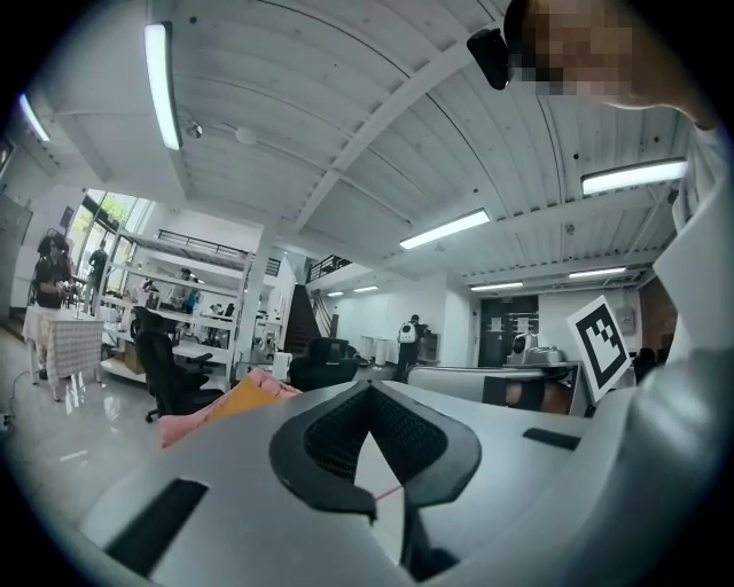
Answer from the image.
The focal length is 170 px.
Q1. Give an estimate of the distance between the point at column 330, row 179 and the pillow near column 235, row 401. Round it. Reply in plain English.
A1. As the crow flies, the point at column 330, row 179 to the pillow near column 235, row 401 is 205 cm.

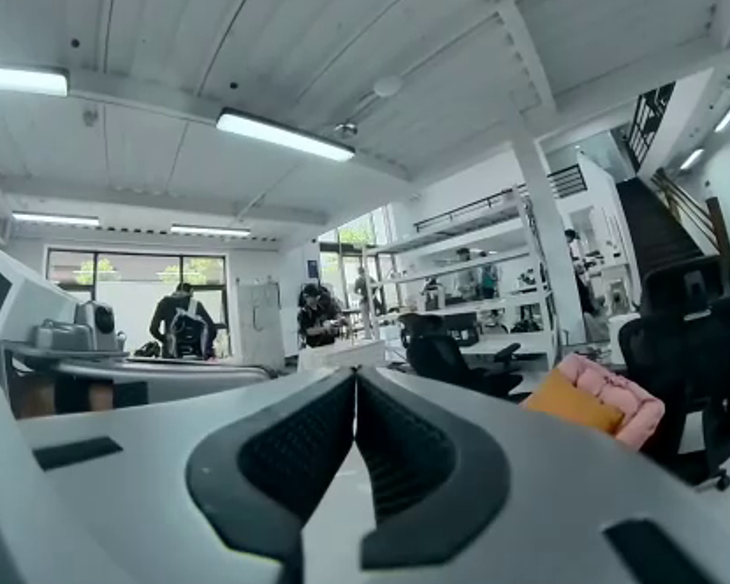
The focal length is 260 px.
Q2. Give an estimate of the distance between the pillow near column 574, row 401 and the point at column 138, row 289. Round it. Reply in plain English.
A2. As the crow flies, the pillow near column 574, row 401 to the point at column 138, row 289 is 601 cm.

